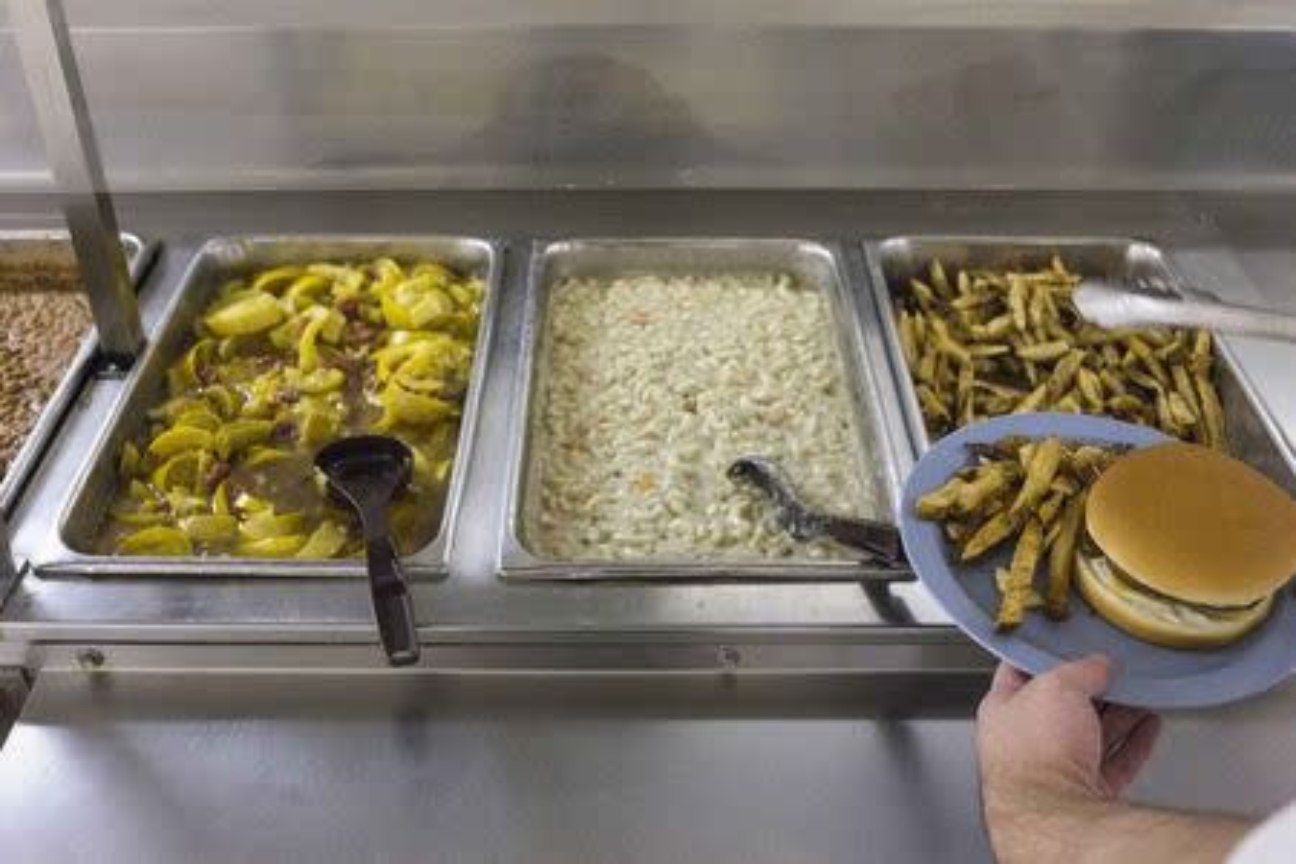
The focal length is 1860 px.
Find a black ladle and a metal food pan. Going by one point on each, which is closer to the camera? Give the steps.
Black ladle: pixel (370, 502), depth ≈ 138.9 cm
Metal food pan: pixel (177, 341), depth ≈ 163.3 cm
Comparison: 138.9 < 163.3
Answer: black ladle
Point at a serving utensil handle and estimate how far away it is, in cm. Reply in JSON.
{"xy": [393, 603], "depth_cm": 129.5}
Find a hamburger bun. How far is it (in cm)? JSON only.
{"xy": [1162, 612], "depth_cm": 124.7}
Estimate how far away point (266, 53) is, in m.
1.716
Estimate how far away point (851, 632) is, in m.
1.329
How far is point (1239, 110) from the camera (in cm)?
178.4
